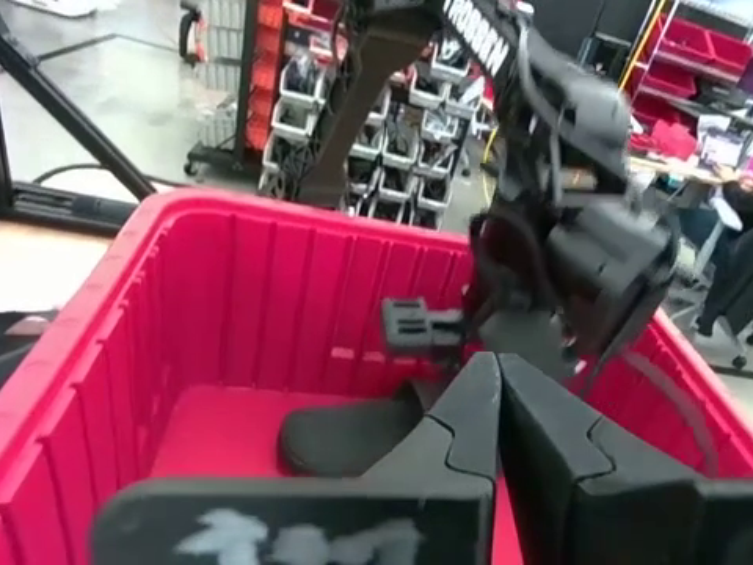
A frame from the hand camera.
how far sideways is the slide at [352, 437] from the tool tip
Use centimeters.
left 9.6 cm
if the hand moves 51 cm straight ahead, does it still fall short of the slide at [352, 437]
no
up or down in the picture so the gripper points at the slide at [352, 437]
down
